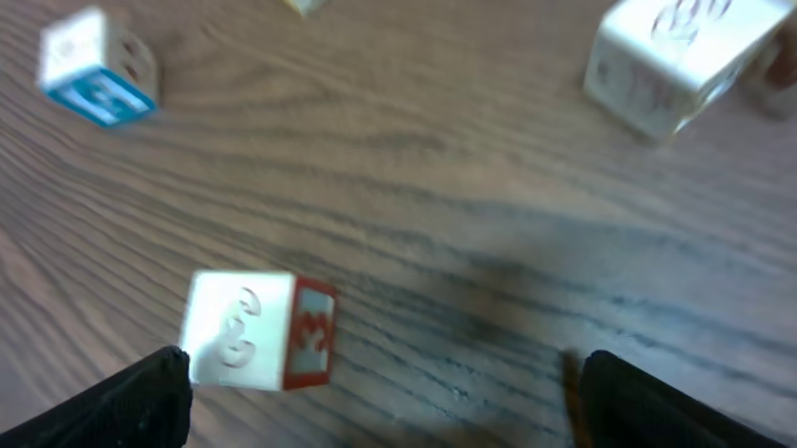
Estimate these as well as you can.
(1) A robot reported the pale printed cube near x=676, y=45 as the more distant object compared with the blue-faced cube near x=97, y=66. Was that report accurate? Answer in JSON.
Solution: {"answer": "no"}
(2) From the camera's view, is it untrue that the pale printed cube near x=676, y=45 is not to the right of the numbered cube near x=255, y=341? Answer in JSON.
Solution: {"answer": "yes"}
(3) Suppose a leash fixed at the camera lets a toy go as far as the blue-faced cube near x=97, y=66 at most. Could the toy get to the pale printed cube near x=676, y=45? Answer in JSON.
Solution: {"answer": "yes"}
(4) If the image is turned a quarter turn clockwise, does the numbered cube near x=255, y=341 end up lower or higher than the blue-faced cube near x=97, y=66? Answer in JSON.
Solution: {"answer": "lower"}
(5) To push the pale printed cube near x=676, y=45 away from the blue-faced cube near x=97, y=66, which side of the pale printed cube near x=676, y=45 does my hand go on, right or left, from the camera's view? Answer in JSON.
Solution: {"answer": "left"}
